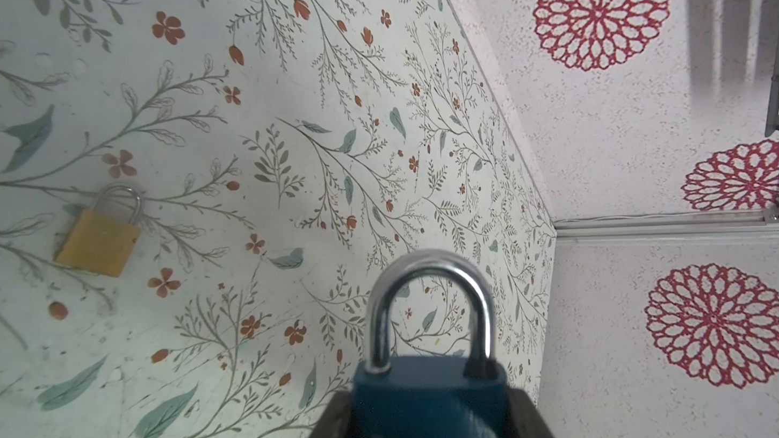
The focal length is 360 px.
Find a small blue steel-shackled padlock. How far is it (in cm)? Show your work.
Location: (428, 404)
Edge pixels: (354, 389), (505, 389)
Apparent span = 505 - 354 = 151 px
Real span: about 3.6 cm
Depth = focal length * real span / apparent span = 360 * 3.6 / 151 = 8.6 cm
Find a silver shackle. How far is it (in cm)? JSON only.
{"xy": [428, 261], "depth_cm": 9.1}
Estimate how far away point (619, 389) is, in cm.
64.8
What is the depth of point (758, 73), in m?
0.487
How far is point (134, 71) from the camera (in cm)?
19.5
